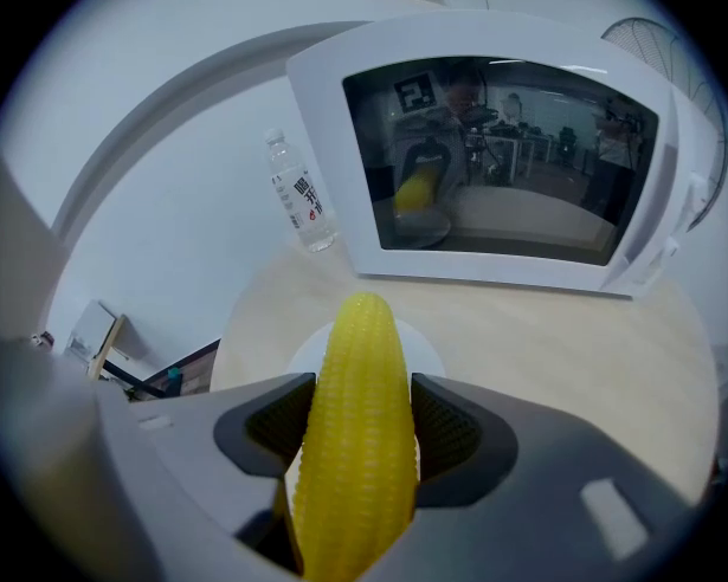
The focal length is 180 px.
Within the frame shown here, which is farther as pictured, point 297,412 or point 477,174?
point 477,174

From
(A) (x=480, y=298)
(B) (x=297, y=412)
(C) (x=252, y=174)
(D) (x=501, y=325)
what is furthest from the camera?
(C) (x=252, y=174)

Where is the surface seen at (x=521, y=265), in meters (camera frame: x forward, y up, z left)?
(0.152, 0.027, -0.167)

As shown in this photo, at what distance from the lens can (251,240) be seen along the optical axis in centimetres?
89.1

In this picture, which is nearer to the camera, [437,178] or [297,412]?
[297,412]

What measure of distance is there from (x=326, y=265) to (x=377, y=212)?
162 mm

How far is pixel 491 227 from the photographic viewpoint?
0.143 m

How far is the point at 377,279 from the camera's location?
9.93 inches

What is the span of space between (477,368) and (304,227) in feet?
1.079

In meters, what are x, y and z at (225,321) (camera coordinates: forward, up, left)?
(1.123, -0.226, 1.026)

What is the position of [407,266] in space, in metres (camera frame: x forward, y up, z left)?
(0.209, 0.029, -0.053)

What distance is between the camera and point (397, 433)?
0.073 metres

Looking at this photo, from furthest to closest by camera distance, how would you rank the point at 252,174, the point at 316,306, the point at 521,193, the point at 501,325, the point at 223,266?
the point at 223,266, the point at 252,174, the point at 316,306, the point at 501,325, the point at 521,193

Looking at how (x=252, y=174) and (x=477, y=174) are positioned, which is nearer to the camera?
(x=477, y=174)

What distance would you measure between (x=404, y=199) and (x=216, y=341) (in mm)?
1683

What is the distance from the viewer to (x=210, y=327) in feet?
3.582

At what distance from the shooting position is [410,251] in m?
0.192

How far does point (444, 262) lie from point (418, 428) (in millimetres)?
161

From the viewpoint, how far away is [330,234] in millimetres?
352

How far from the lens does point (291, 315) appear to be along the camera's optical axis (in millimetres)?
245

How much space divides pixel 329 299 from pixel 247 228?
0.905 meters

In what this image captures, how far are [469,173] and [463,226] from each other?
50 mm

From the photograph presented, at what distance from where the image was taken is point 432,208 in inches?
5.99
